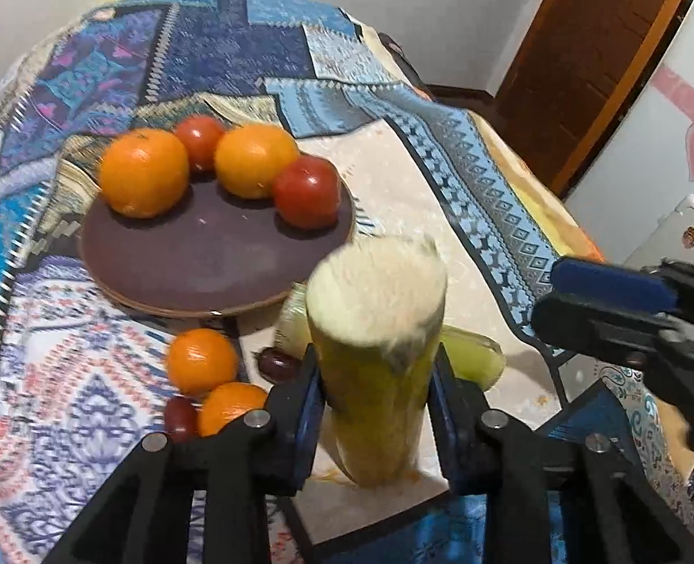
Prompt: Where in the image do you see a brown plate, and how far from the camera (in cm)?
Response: <207, 261>, 20.5cm

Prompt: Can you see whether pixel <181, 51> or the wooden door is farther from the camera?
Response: the wooden door

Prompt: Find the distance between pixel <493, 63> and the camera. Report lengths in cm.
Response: approx. 177.7cm

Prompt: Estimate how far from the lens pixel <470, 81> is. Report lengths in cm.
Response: approx. 186.0cm

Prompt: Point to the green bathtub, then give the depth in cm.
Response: not in the image

